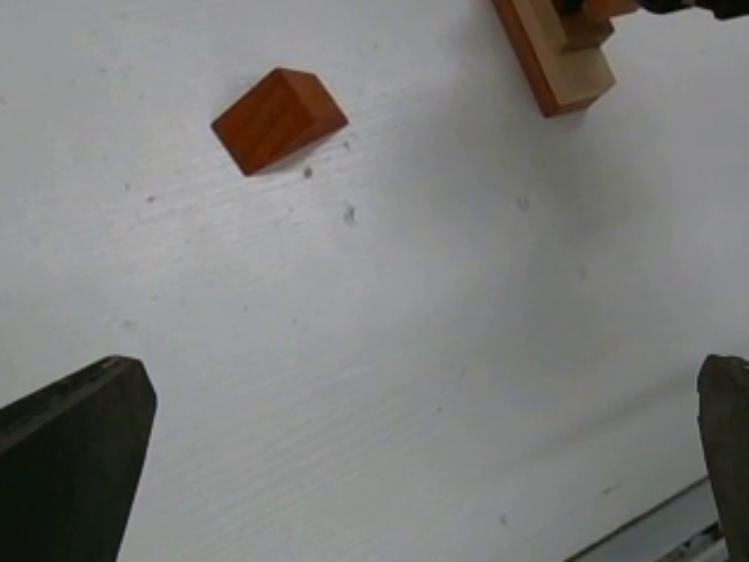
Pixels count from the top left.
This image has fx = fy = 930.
In the real world, how wide is the peaked block (millimeters)?
34 mm
Please tell me how long the peaked block is. [millimeters]
53 mm
